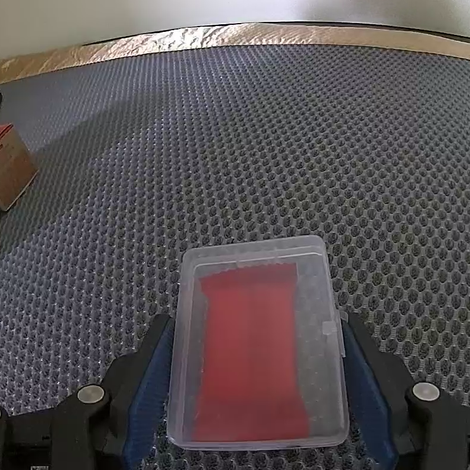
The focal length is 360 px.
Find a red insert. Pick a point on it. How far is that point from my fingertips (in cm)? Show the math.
Where the fingertips would meet: pixel (251, 328), depth ≈ 12.9 cm
Red insert: pixel (248, 400), depth ≈ 9.5 cm
Ahead = object depth - fingertip depth = 9.5 - 12.9 = -3.4 cm
Right of the fingertips ≈ -0.1 cm
Down from the fingertips ≈ 1.2 cm
Distance = √(ahead² + right² + down²) = √((-3.4)² + (-0.1)² + 1.2²) = 3.6 cm
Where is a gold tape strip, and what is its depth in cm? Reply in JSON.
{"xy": [245, 34], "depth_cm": 32.1}
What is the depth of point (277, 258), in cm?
11.8
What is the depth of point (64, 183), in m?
0.217
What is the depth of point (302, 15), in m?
0.335
